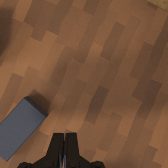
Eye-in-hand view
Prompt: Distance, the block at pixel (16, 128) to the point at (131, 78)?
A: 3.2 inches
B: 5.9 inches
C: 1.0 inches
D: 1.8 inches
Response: B

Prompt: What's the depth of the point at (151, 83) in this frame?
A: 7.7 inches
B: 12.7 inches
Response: A

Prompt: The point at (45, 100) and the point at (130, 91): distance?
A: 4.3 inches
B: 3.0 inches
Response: A

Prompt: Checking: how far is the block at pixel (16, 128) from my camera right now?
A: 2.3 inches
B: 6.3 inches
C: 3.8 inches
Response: B

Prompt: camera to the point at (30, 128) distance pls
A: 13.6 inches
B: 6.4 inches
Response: B

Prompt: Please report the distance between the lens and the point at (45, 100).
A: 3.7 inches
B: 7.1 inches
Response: B

